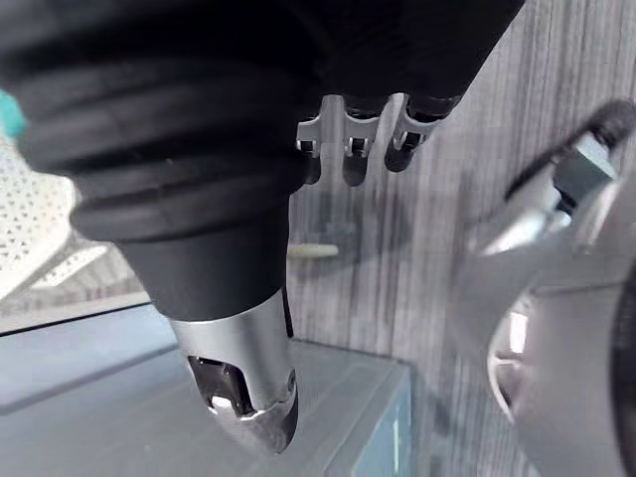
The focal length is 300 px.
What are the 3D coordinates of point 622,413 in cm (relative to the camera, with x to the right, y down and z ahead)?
(8.7, 4.5, 8.2)

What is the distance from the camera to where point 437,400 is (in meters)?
0.574

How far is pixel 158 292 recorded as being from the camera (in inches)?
2.58

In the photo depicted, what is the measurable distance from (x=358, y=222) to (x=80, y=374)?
1.852 ft

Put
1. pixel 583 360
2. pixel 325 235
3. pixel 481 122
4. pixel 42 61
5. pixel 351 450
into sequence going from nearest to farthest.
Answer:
pixel 42 61, pixel 583 360, pixel 351 450, pixel 481 122, pixel 325 235

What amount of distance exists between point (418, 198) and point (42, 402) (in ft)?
2.222

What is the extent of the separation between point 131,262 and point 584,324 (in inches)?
7.29

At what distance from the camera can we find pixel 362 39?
69 millimetres

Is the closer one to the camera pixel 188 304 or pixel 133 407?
pixel 188 304

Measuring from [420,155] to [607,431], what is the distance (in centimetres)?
54.3

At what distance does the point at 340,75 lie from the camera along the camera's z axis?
7.9cm

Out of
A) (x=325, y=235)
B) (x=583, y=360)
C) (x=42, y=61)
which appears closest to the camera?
(x=42, y=61)

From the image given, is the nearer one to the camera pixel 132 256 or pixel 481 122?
pixel 132 256

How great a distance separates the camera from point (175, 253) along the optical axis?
0.059 metres

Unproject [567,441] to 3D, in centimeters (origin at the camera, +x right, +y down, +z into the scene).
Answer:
(8.4, 6.2, 9.7)

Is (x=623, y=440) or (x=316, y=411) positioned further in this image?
(x=316, y=411)

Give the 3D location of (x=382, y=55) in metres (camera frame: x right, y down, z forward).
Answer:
(0.018, -0.049, 0.075)

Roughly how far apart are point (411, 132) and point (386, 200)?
456 mm

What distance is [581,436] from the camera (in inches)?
3.62

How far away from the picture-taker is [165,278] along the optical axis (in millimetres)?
62

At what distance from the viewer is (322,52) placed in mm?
65

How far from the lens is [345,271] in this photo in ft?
2.094

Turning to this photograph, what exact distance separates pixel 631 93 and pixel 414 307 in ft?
1.516
